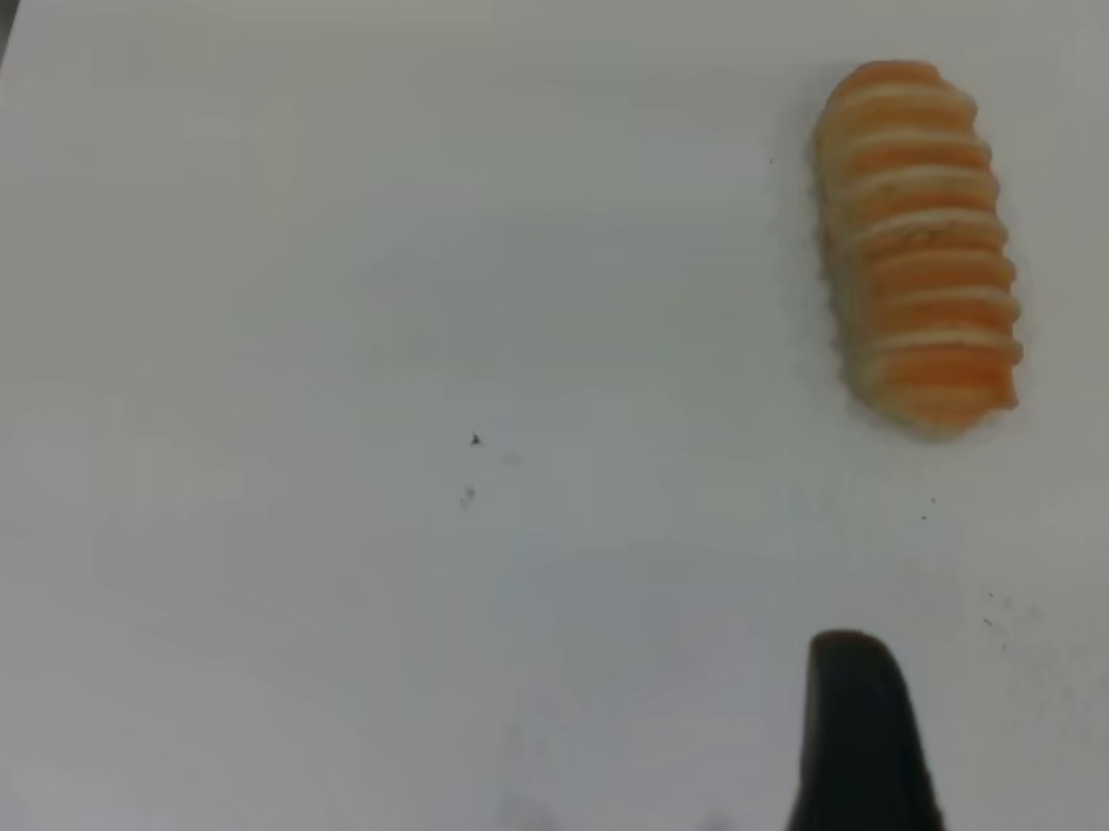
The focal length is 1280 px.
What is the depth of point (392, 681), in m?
0.439
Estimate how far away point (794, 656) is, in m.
0.119
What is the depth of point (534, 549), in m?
0.456
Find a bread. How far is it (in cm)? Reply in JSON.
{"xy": [921, 243], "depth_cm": 45.5}
